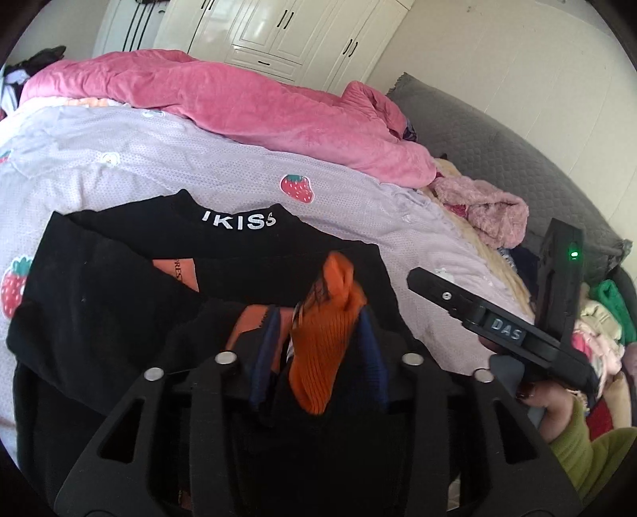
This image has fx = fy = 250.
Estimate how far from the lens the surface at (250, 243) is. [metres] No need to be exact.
0.27 metres.

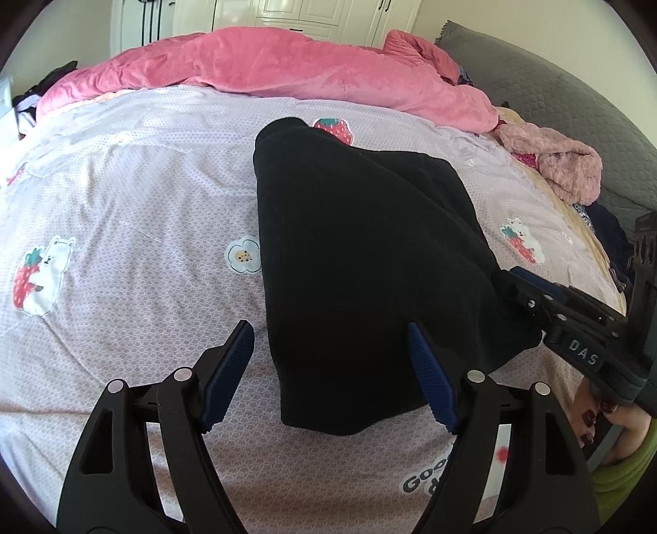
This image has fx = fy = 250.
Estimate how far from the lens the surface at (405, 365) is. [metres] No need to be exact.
0.11 metres.

